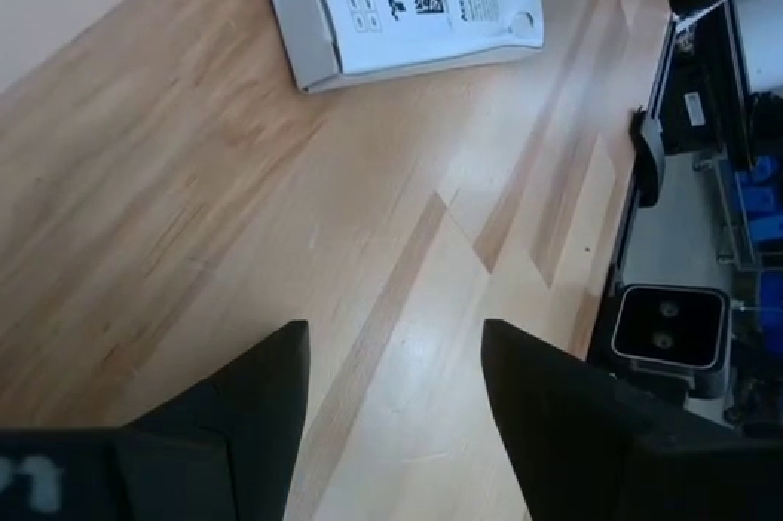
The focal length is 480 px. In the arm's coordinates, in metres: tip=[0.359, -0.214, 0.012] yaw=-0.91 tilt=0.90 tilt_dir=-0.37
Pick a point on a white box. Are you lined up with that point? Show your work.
White box: pixel (369, 33)
Spot straight below the gripper: (336, 337)
Gap right in the picture ≈ -0.006 m (as if seen from straight overhead; perspective puts the point's pixel right of the landing spot)
Gap up in the picture ≈ 0.072 m
Picture right, in the arm's axes = (cos(yaw), sin(yaw)) = (cos(-0.91), sin(-0.91)) = (0.614, -0.790)
Picture up, in the arm's axes = (-sin(yaw), cos(yaw)) = (0.790, 0.614)
Move = gap right × picture right + gap up × picture up = -0.006 × (0.614, -0.790) + 0.072 × (0.790, 0.614) = (0.053, 0.049) m
New position = tip + move = (0.359, -0.214) + (0.053, 0.049) = (0.412, -0.165) m
Length of the move = √(0.053² + 0.049²) = 0.072 m
Lined up (within 0.02 m)? 0.072 ≥ 0.02, so no
